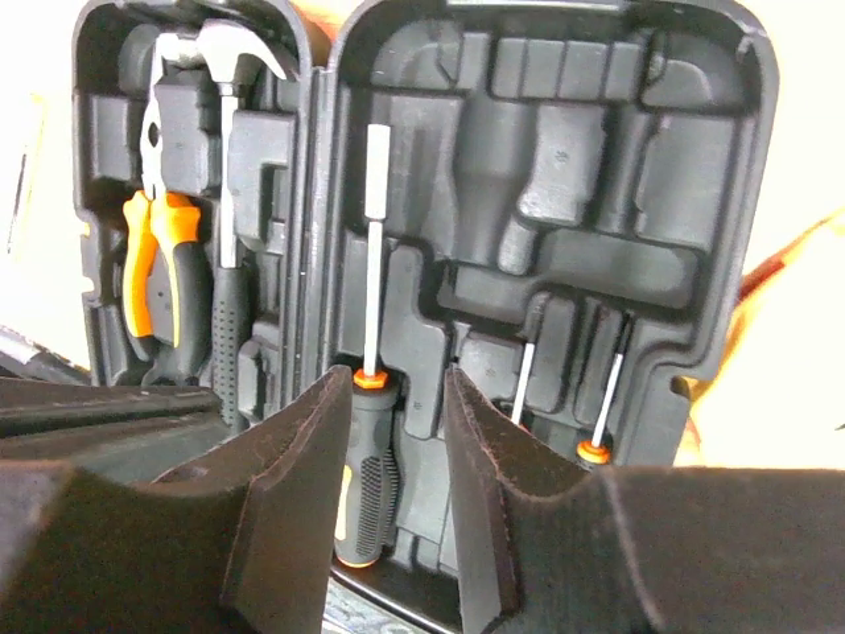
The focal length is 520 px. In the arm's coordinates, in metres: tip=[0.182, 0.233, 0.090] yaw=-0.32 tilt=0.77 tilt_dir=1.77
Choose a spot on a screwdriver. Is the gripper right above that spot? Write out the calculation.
Screwdriver: pixel (371, 474)
Going straight down, the gripper lands at: (463, 338)
Gap right in the picture ≈ -0.040 m
Gap up in the picture ≈ -0.065 m
Picture right, in the arm's axes = (cos(yaw), sin(yaw)) = (cos(-0.32), sin(-0.32)) = (0.949, -0.315)
Picture up, in the arm's axes = (-sin(yaw), cos(yaw)) = (0.315, 0.949)
Move = gap right × picture right + gap up × picture up = -0.040 × (0.949, -0.315) + (-0.065) × (0.315, 0.949) = (-0.058, -0.049) m
Target = tip + move = (0.182, 0.233) + (-0.058, -0.049) = (0.124, 0.184) m
Length of the move = √((-0.058)² + (-0.049)²) = 0.076 m
Lined up (within 0.02 m)? 0.076 ≥ 0.02, so no
